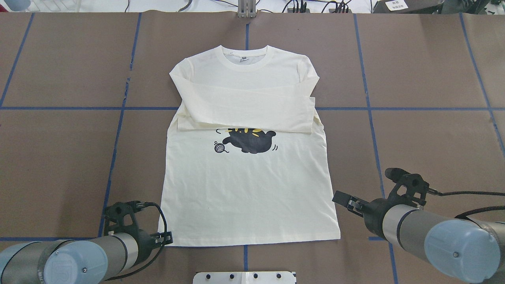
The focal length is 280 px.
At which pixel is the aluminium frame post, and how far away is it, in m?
(247, 8), 0.991 m
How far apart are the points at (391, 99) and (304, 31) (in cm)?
39.3
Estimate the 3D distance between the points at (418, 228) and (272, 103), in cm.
57.4
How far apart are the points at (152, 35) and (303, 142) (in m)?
0.66
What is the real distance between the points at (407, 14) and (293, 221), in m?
0.89
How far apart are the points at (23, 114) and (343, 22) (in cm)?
114.0
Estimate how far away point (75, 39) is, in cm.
98.3
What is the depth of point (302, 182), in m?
0.81
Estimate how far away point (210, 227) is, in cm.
76.5
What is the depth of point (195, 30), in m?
1.02
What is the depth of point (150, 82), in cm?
93.1
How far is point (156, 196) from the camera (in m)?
0.80
